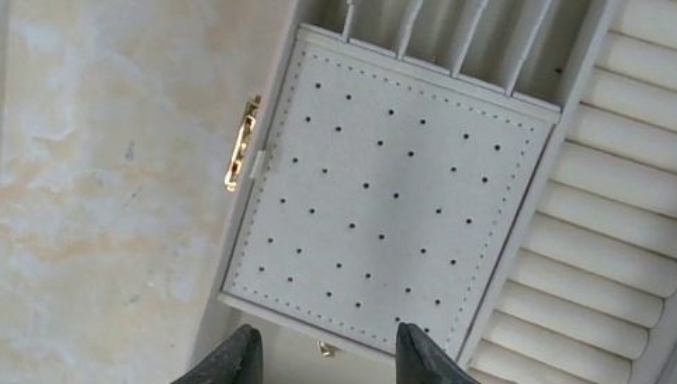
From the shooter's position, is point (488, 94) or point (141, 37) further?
point (141, 37)

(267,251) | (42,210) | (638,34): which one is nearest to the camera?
(638,34)

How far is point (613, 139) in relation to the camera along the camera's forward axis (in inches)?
8.44

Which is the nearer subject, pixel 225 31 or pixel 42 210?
pixel 225 31

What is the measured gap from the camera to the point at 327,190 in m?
0.23

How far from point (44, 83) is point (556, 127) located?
10.34 inches

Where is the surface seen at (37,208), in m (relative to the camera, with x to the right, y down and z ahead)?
(-0.168, 0.010, 0.340)

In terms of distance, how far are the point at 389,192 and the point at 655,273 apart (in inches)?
3.98

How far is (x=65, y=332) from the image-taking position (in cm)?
34.6

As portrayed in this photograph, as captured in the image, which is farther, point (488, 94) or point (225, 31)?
point (225, 31)

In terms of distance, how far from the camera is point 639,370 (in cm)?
22.1

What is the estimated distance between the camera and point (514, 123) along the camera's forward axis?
21.6 centimetres

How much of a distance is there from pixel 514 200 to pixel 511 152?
17 millimetres

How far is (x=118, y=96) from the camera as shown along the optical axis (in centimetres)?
32.3

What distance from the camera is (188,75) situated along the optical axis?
1.032 ft

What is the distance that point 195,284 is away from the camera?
12.89 inches

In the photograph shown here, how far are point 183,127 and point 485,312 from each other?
0.598 feet

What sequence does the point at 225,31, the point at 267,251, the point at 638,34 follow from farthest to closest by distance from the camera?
1. the point at 225,31
2. the point at 267,251
3. the point at 638,34

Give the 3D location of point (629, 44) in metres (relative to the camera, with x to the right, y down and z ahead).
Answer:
(0.099, -0.050, 0.210)

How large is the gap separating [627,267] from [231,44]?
0.682 ft

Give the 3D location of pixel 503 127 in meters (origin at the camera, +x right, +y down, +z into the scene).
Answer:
(0.058, -0.022, 0.216)

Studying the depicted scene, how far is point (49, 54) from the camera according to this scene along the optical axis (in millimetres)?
327

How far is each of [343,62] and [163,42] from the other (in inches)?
5.19
